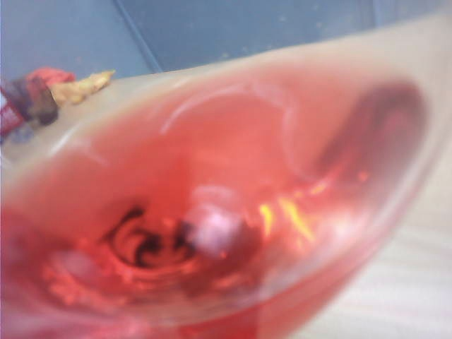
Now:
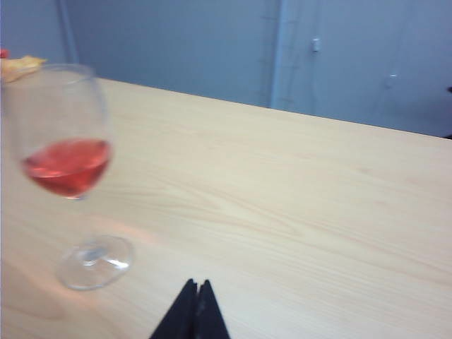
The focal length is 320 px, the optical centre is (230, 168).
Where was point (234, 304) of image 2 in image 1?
out of view
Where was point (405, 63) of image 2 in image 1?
out of view
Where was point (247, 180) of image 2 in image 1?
out of view
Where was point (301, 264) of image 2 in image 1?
out of view
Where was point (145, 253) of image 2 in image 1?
out of view
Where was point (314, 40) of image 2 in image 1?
out of view
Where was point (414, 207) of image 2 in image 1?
out of view
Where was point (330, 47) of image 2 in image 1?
out of view
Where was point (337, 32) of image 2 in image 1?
out of view
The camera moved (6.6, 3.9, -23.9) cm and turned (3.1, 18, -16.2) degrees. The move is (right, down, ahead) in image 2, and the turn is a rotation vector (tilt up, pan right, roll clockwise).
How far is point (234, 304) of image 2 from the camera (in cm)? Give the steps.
In image 1: out of view, so can't triangulate
Depth by eye ≈ 30.2 cm
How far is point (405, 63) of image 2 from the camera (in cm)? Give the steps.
In image 1: out of view, so can't triangulate
Depth by eye ≈ 149.8 cm
